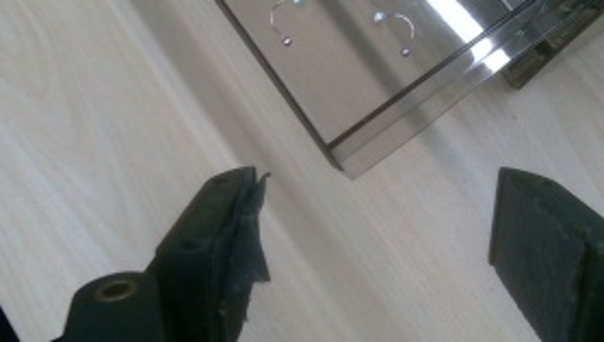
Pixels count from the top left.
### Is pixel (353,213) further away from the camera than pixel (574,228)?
Yep

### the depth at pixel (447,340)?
Roughly 7.3 inches.

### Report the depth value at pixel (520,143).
Looks like 7.6 inches.

